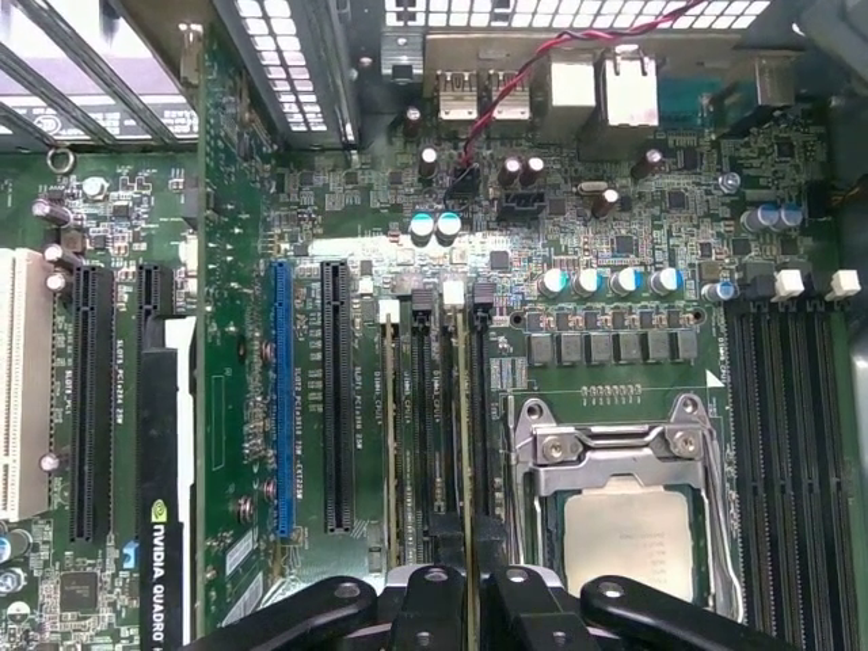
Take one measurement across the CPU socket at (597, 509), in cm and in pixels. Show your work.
Actual span ≈ 7.6 cm
Edge pixels: (507, 512), (725, 506)
Span in pixels = √((725 - 507)² + (512 - 506)²) = 218 px
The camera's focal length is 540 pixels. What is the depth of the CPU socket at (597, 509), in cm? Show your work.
Depth = focal length · actual span / span in pixels = 540 · 7.6 / 218 = 18.8 cm
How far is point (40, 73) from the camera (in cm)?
14.6
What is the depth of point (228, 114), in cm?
13.3
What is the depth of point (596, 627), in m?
0.10
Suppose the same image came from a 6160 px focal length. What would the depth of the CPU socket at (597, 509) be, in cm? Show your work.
Depth = focal length · actual span / span in pixels = 6160 · 7.6 / 218 = 214.8 cm
